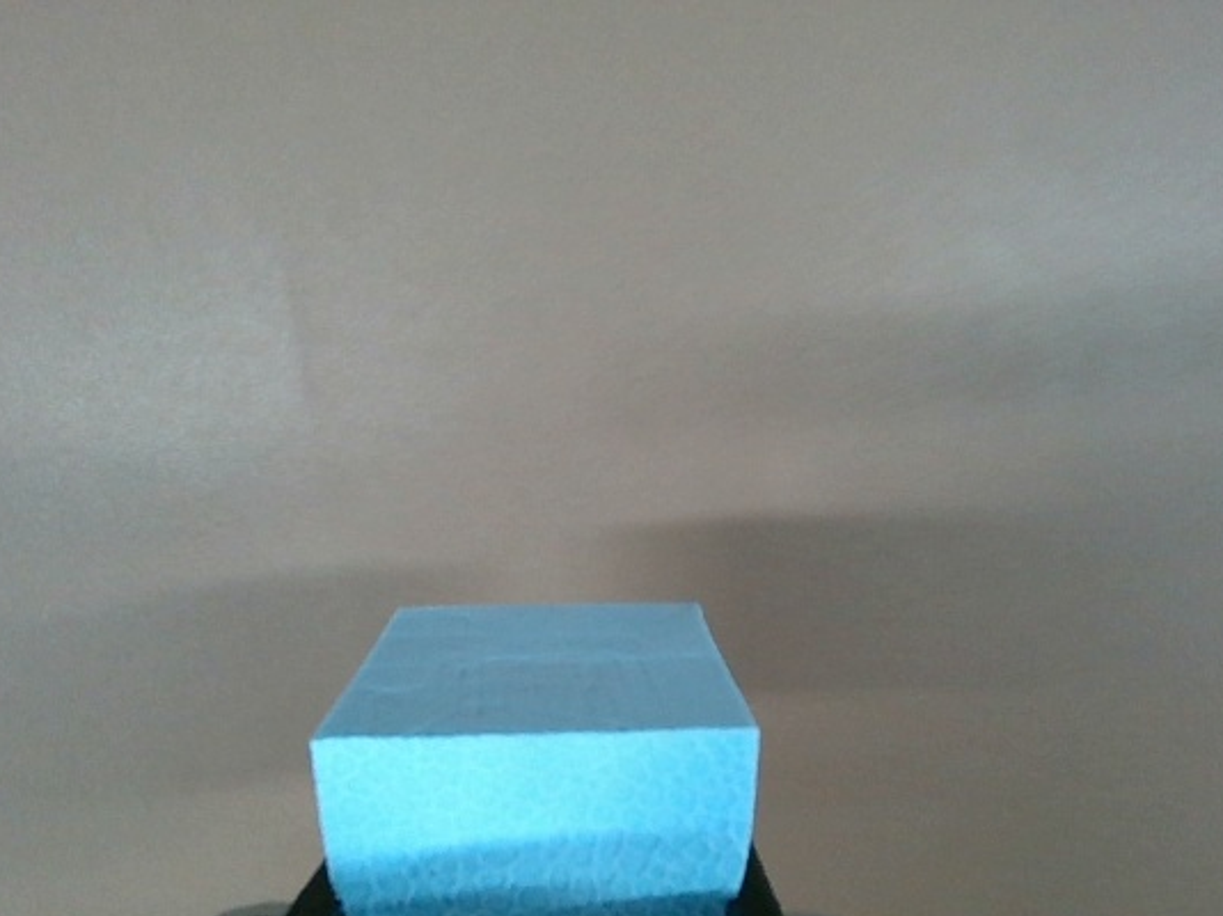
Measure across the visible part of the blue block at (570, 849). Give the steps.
Actual span ≈ 5.7 cm
Endpoints: (325, 853), (746, 847)
Span in pixels = √((746 - 325)² + (853 - 847)²) = 421 px
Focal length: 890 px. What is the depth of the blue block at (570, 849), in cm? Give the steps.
Distance = focal length × actual span / span in pixels = 890 × 5.7 / 421 = 12.0 cm
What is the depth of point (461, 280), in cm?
27.3
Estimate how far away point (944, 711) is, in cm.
30.2
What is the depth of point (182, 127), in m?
0.26
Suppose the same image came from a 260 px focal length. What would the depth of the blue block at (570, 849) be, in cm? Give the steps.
Distance = focal length × actual span / span in pixels = 260 × 5.7 / 421 = 3.5 cm
